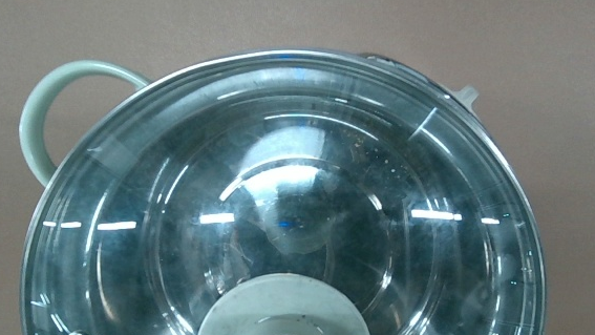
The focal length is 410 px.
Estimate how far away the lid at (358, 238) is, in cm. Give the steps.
True span ≈ 23.7 cm
Edges: (28, 234), (538, 241)
Span in pixels = √((538 - 28)² + (241 - 234)²) = 510 px
Depth = focal length × true span / span in pixels = 410 × 23.7 / 510 = 19.1 cm
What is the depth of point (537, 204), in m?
0.322
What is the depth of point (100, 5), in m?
0.288
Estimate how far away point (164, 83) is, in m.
0.171
